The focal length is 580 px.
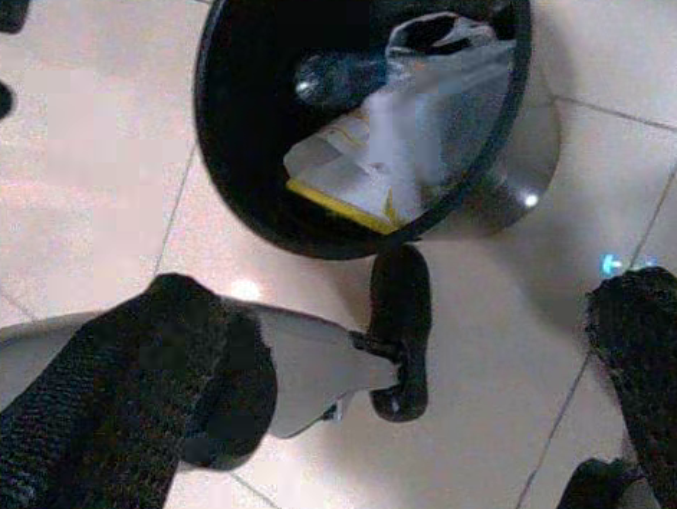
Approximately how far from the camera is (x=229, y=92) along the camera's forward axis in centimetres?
46.2

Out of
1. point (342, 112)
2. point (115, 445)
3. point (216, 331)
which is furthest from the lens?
point (342, 112)

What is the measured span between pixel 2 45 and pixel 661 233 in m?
1.081

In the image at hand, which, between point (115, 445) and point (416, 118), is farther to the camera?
point (416, 118)

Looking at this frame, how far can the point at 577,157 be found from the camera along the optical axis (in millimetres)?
532

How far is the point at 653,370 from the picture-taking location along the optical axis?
8.2cm

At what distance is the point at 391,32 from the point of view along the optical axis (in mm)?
498

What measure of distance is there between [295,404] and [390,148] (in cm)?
20.4

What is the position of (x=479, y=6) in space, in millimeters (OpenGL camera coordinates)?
(114, 202, -462)

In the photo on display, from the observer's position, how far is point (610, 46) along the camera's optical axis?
51.4 centimetres

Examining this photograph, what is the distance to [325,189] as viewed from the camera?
462 millimetres

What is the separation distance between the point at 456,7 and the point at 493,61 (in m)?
0.058

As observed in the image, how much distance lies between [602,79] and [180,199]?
52.5 centimetres

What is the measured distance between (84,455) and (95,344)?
18 millimetres

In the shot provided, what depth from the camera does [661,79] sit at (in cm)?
49.4

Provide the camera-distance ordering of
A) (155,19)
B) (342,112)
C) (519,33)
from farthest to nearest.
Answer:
(155,19)
(342,112)
(519,33)

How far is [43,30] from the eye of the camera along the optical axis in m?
0.961

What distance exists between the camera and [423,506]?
603mm

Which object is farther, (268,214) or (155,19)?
(155,19)

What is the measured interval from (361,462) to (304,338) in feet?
0.964

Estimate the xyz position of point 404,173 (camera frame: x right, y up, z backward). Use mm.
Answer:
(51, 63, -446)

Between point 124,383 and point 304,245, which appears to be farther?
point 304,245

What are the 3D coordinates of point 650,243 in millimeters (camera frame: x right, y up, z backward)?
(278, 10, -503)
